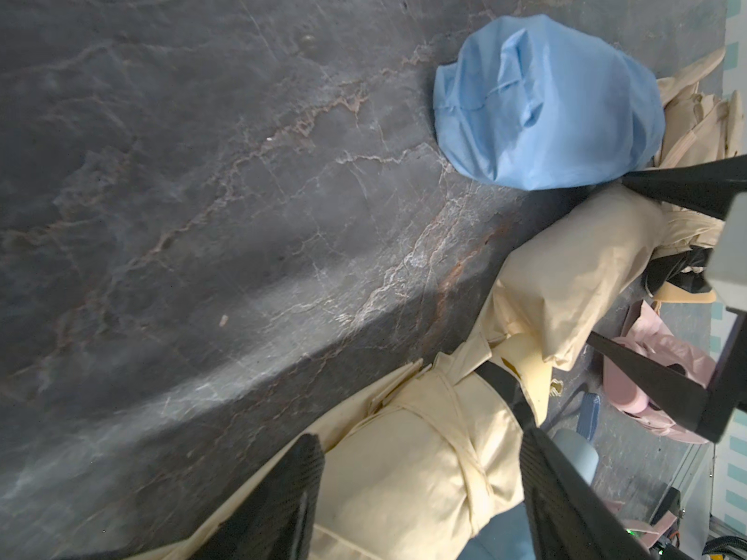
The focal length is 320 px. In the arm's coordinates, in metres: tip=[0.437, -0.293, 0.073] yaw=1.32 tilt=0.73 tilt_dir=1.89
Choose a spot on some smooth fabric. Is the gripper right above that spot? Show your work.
Smooth fabric: pixel (550, 116)
Where the gripper would land: (343, 387)
Gap right in the image ≈ 0.065 m
Gap up in the image ≈ 0.104 m
Image right, in the arm's axes = (cos(yaw), sin(yaw)) = (cos(1.32), sin(1.32)) = (0.248, 0.969)
Image up, in the arm's axes = (-sin(yaw), cos(yaw)) = (-0.969, 0.248)
Move = gap right × image right + gap up × image up = 0.065 × (0.248, 0.969) + 0.104 × (-0.969, 0.248) = (-0.085, 0.089) m
New position = tip + move = (0.437, -0.293) + (-0.085, 0.089) = (0.352, -0.204) m
Length of the move = √((-0.085)² + 0.089²) = 0.123 m
Lined up (within 0.02 m)? 0.123 ≥ 0.02, so no
